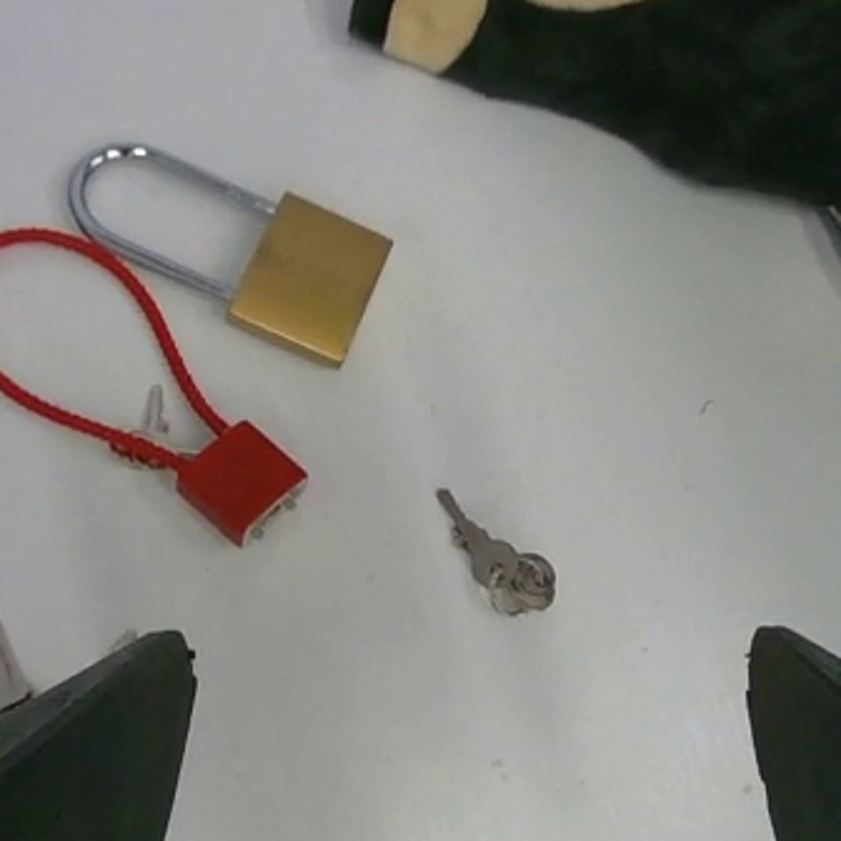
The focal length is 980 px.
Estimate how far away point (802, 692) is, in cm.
12.2
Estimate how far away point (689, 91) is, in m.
0.41
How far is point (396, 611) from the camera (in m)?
0.35
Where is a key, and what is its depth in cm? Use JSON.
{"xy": [496, 559], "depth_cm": 36.4}
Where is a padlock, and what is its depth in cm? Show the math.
Location: (306, 284)
Opposite edges: (73, 171), (367, 305)
Apparent size = sqrt((367 - 73)^2 + (305 - 171)^2) = 323 px
True size: about 11.5 cm
Depth = focal length * true size / apparent size = 980 * 11.5 / 323 = 34.9 cm
